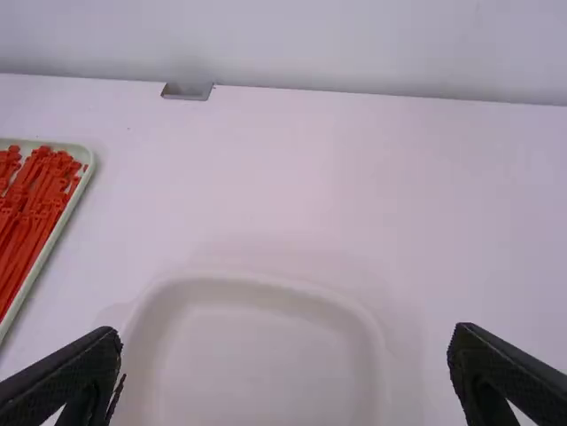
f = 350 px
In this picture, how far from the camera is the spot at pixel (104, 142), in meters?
0.410 m.
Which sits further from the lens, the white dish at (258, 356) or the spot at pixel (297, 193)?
The spot at pixel (297, 193).
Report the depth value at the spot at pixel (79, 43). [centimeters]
45.7 cm.
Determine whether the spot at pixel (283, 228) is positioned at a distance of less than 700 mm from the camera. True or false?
True.
